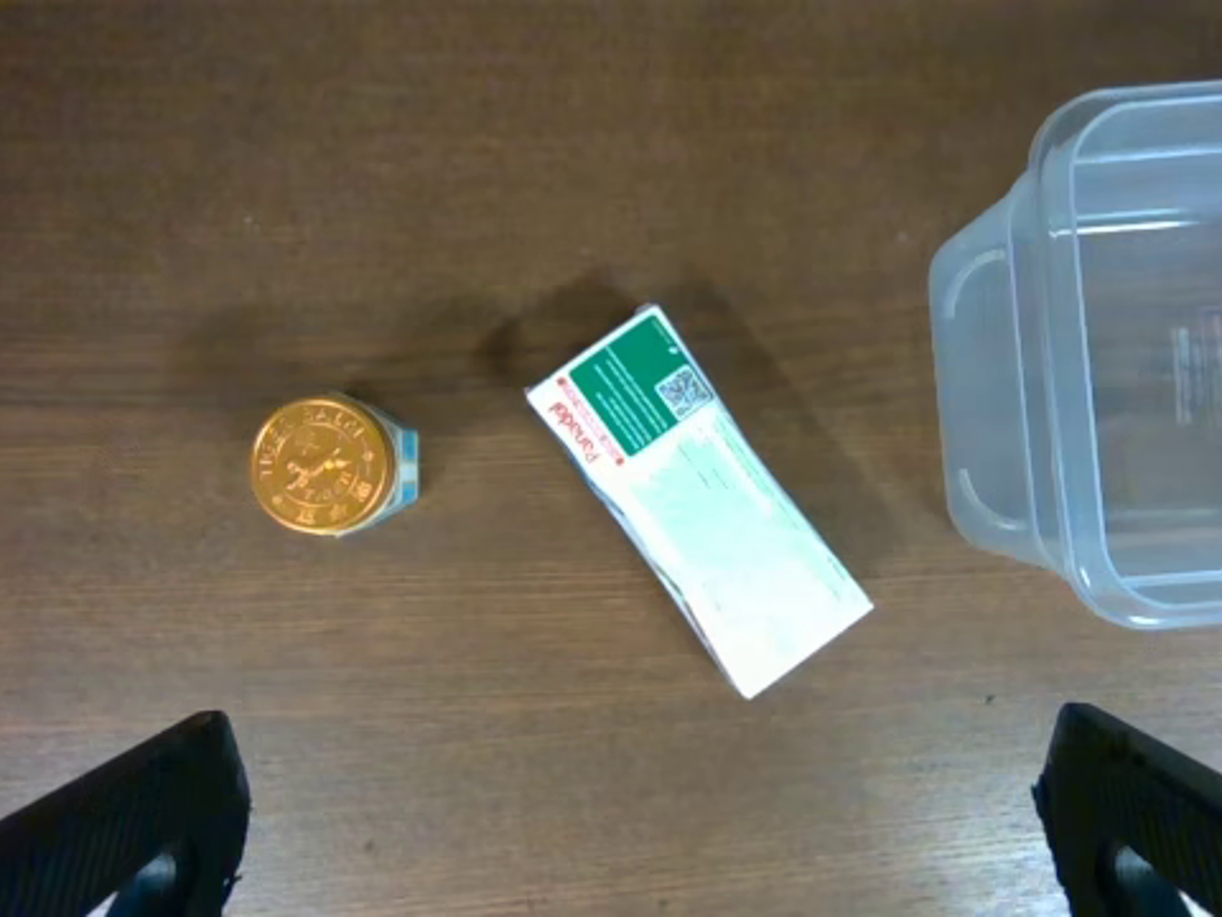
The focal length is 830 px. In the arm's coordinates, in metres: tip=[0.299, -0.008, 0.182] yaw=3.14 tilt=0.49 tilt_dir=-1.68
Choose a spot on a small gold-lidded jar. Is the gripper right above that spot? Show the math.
Small gold-lidded jar: at (334, 454)
Going straight down, the gripper lands at: (617, 576)
Offset right in the picture ≈ -0.081 m
Offset up in the picture ≈ 0.040 m
Picture right, in the arm's axes = (cos(yaw), sin(yaw)) = (cos(3.14), sin(3.14)) = (-1.000, 0.002)
Picture up, in the arm's axes = (-sin(yaw), cos(yaw)) = (-0.002, -1.000)
Move = offset right · picture right + offset up · picture up = -0.081 · (-1.000, 0.002) + 0.040 · (-0.002, -1.000) = (0.081, -0.040) m
Target = tip + move = (0.299, -0.008) + (0.081, -0.040) = (0.380, -0.048) m
Distance to move = √(0.081² + (-0.040)²) = 0.090 m
Lined up (within 0.02 m)? 0.090 ≥ 0.02, so no
